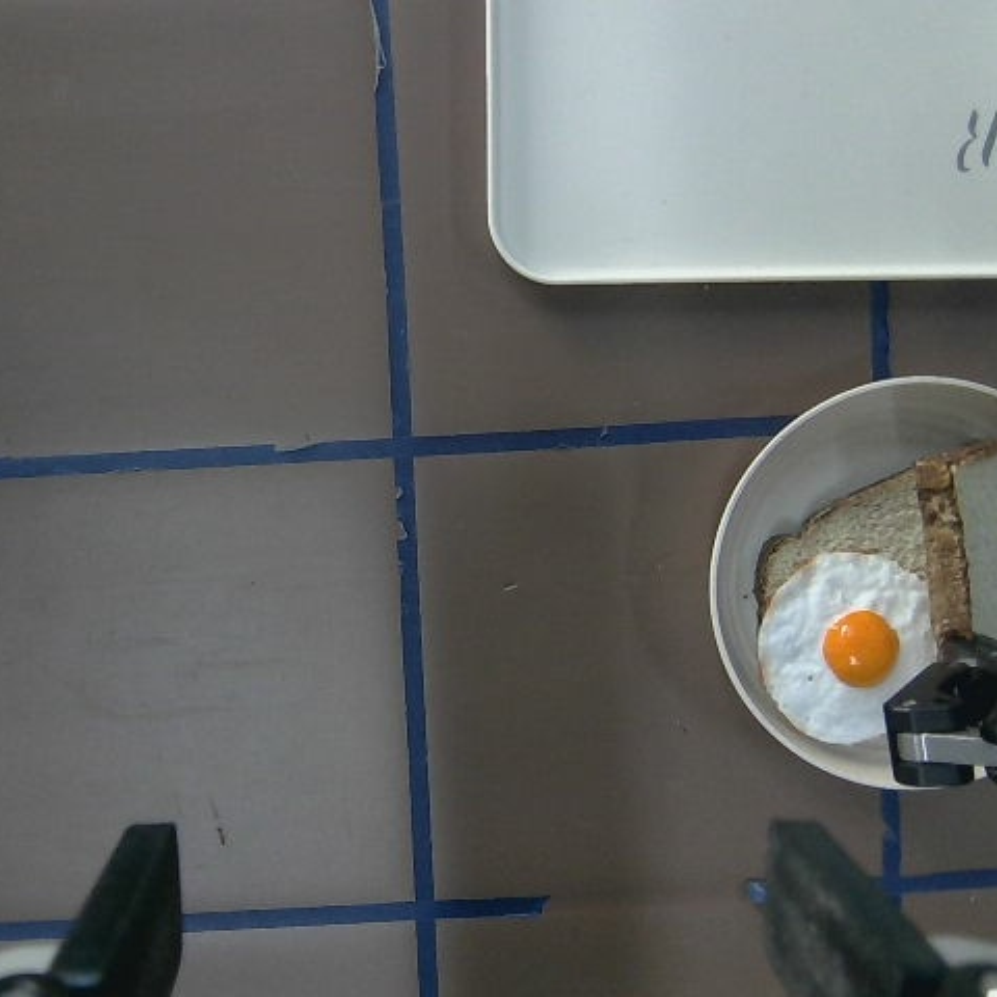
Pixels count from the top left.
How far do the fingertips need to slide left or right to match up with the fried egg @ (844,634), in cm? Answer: right by 20.0 centimetres
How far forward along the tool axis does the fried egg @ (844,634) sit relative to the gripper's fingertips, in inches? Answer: 11.6 inches
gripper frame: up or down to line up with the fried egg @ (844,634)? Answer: down
